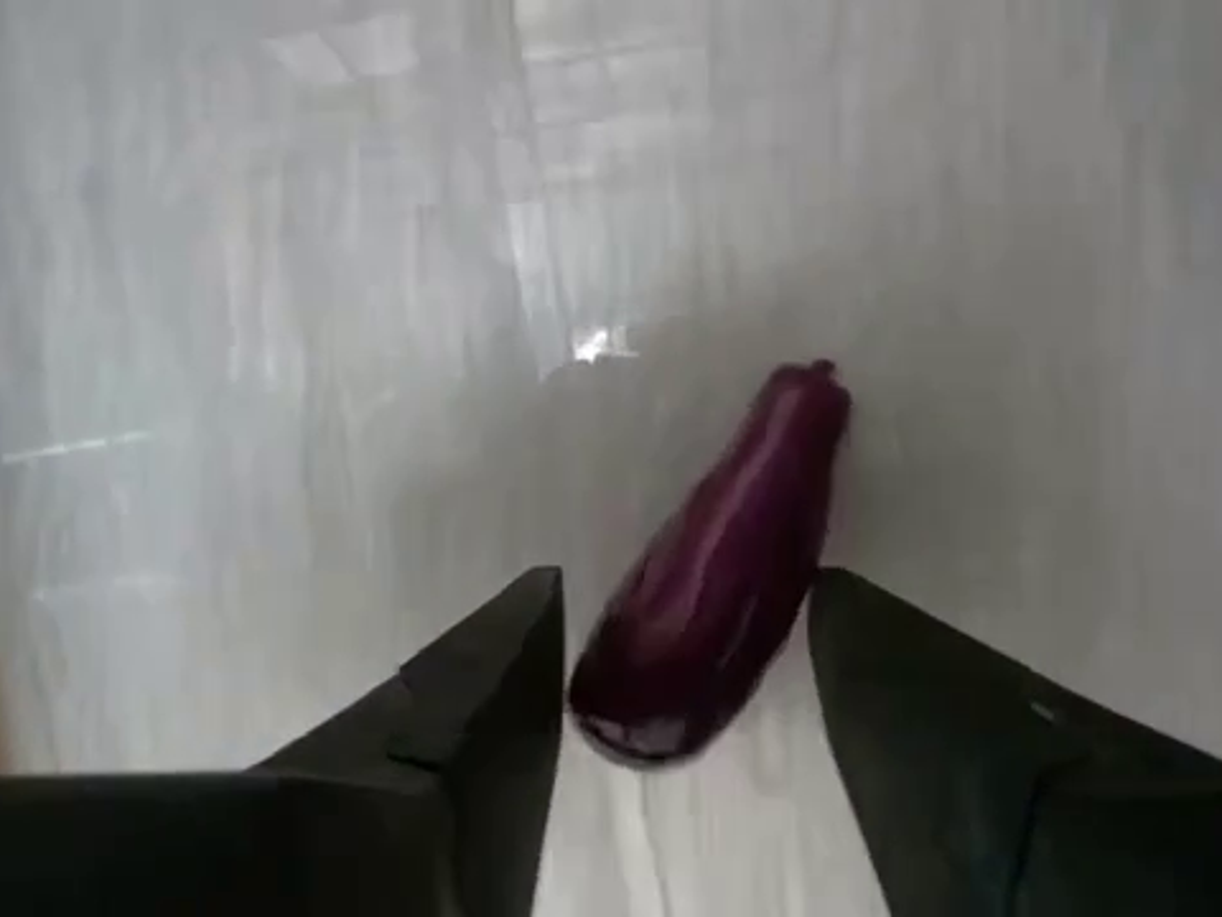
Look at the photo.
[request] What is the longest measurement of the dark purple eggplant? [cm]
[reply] roughly 5.5 centimeters
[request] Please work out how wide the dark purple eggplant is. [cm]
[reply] roughly 1.9 centimeters
